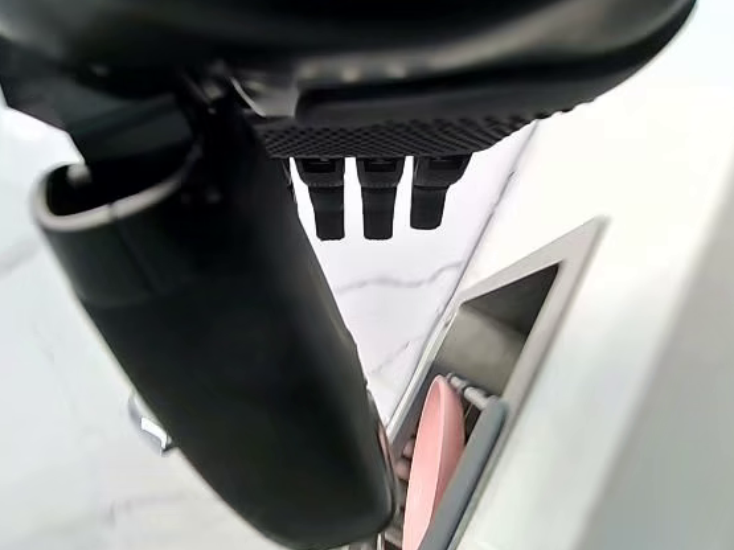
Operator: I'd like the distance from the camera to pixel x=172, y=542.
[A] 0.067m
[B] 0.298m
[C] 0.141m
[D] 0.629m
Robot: D
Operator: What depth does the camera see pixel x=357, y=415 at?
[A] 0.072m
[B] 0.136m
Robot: A
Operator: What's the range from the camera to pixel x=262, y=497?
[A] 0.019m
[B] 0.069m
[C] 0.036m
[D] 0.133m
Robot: B
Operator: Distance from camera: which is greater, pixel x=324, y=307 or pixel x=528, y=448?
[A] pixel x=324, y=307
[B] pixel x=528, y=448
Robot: B
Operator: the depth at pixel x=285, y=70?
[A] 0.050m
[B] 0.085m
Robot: A
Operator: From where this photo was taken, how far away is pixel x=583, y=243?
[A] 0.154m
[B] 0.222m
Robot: B
